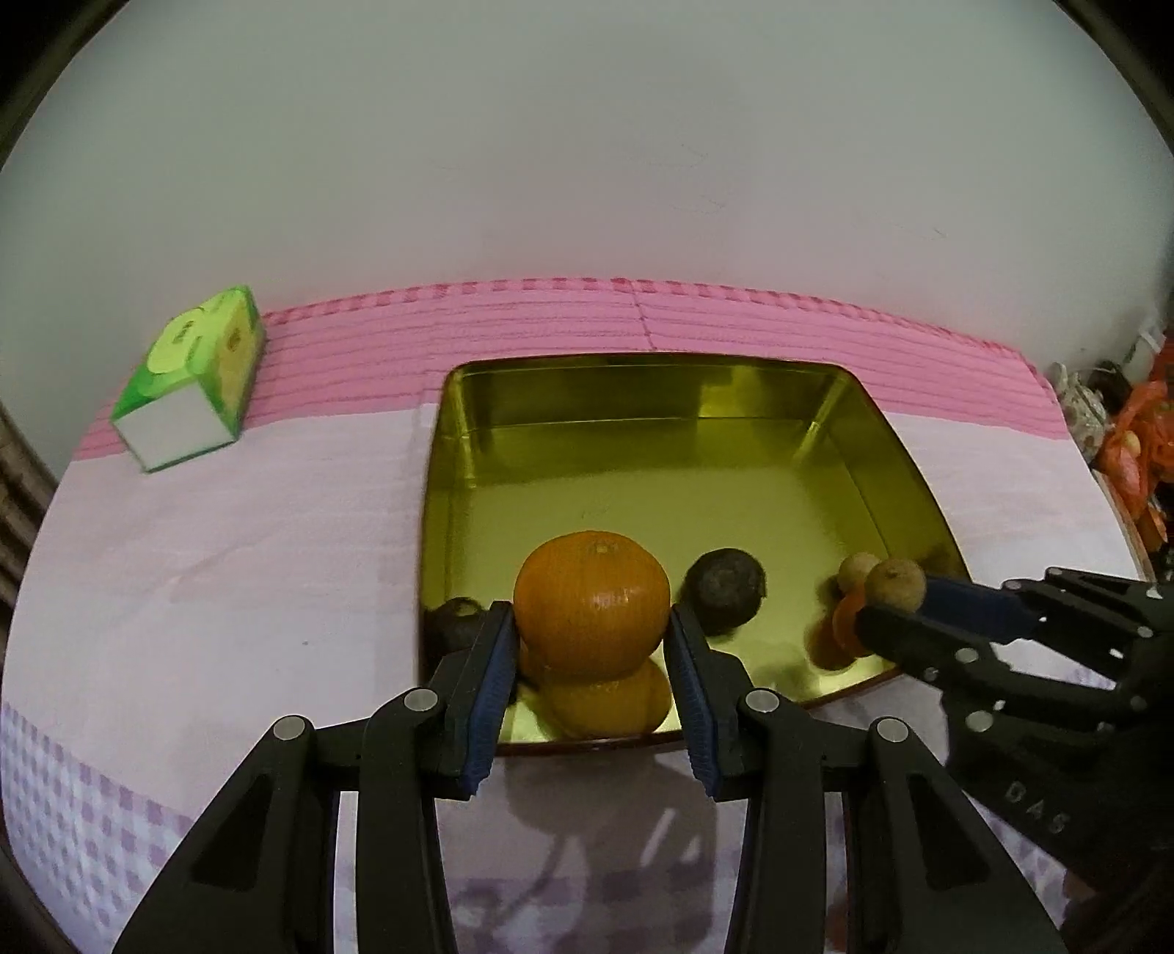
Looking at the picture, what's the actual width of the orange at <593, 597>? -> 3.9 centimeters wide.
